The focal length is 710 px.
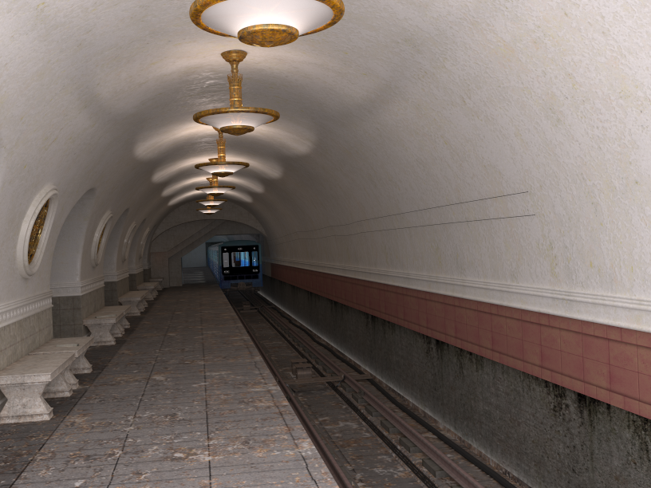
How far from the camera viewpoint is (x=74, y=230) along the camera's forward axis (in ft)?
42.5

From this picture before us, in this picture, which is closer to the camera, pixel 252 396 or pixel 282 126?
pixel 252 396

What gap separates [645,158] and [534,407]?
3.47m

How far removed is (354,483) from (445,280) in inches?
121

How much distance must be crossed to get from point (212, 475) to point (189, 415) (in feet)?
6.73

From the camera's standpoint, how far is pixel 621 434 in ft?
20.0

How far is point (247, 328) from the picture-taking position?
22.1 m

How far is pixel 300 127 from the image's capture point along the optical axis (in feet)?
39.1

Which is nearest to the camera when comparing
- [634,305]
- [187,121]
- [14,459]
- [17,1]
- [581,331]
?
[17,1]

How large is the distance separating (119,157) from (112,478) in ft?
24.0

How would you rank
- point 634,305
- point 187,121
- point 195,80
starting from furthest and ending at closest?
1. point 187,121
2. point 195,80
3. point 634,305

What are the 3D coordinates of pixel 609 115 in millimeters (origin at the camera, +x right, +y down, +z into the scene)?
(2065, -940, 5228)

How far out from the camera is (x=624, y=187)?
547 centimetres

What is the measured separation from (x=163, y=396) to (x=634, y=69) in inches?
244

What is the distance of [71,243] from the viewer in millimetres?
13041

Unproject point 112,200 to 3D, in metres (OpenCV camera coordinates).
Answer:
(-4.40, -0.90, 14.50)

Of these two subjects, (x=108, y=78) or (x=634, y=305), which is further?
(x=108, y=78)

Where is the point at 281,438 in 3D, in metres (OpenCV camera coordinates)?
(-0.40, 1.76, 6.39)

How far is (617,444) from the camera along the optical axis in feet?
20.2

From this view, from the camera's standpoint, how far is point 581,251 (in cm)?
632

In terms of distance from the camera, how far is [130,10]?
596cm

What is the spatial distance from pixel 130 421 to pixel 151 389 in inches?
64.7

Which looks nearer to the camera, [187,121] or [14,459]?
[14,459]
